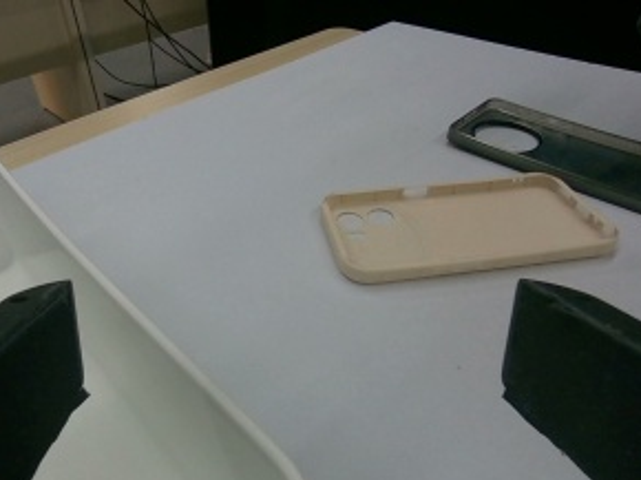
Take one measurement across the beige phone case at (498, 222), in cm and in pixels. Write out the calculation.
Real size ≈ 17.4 cm
Edges: (330, 241), (593, 212)
Size in pixels = √((593 - 330)² + (241 - 212)²) = 265 px
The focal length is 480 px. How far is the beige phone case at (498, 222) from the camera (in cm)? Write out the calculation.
Distance = focal length · real size / size in pixels = 480 · 17.4 / 265 = 31.5 cm
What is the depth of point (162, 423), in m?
0.183
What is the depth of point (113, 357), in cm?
19.6
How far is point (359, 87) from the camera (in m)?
0.493
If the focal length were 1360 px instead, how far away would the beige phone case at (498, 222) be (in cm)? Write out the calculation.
Distance = focal length · real size / size in pixels = 1360 · 17.4 / 265 = 89.3 cm
